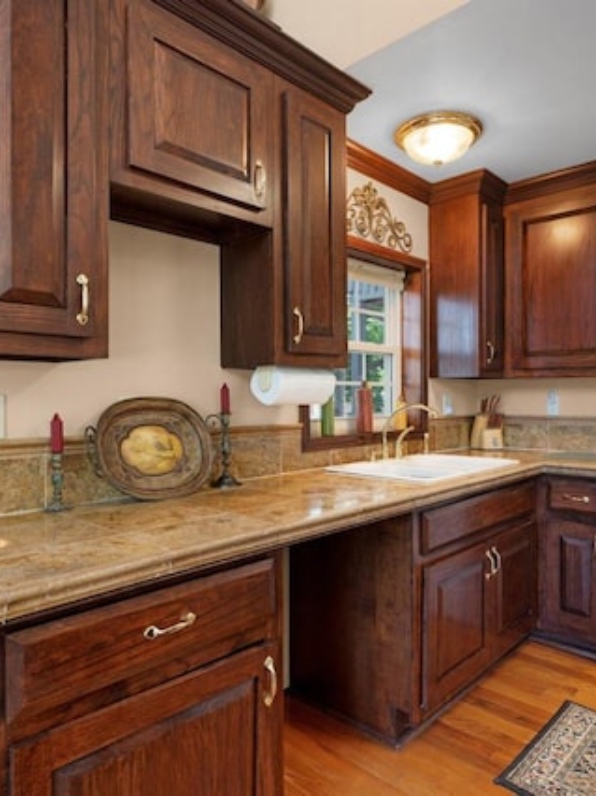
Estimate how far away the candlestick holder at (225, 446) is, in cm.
190.0
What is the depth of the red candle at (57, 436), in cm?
149.6
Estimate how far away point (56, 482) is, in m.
1.51
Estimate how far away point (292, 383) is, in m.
1.96
